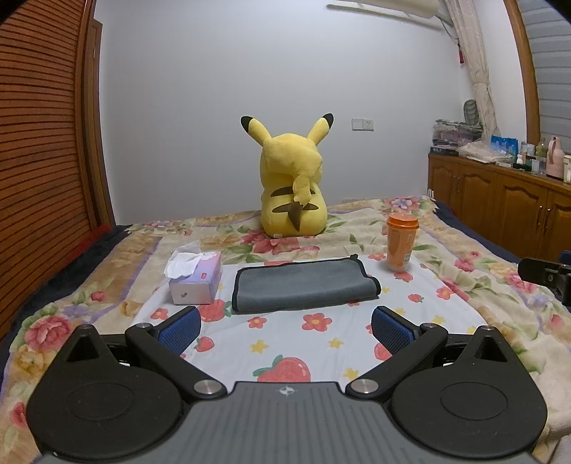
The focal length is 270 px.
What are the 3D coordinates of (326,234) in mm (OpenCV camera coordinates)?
(127, -42, 901)

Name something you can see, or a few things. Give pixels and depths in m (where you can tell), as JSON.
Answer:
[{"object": "tissue box", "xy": [196, 277], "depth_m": 0.524}, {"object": "yellow plush toy", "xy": [293, 192], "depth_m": 0.880}, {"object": "orange lidded cup", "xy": [402, 242], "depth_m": 0.593}, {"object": "white flowered sheet", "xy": [286, 343], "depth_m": 0.421}, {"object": "grey towel", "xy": [303, 286], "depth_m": 0.564}, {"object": "slatted wardrobe", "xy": [39, 160]}]

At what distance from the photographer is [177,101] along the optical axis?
155.1 centimetres

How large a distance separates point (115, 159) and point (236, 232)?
1433 millimetres

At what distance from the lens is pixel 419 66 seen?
5.192ft

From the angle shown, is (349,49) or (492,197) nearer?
(492,197)

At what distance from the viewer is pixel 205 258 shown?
0.600m

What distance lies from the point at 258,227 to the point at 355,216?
40.4cm

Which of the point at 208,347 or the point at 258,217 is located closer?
the point at 208,347

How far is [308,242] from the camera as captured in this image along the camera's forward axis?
2.880 feet

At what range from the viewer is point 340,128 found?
176.5 cm

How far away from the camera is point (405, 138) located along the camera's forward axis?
5.949 feet

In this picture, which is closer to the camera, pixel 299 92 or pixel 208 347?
pixel 208 347

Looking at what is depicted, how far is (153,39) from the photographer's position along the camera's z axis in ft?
4.318

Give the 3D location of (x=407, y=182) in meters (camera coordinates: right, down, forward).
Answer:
(0.958, -0.519, 1.958)

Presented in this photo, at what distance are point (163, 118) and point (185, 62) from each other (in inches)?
17.52

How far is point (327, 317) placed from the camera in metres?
0.480

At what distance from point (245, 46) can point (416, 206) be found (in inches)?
61.21
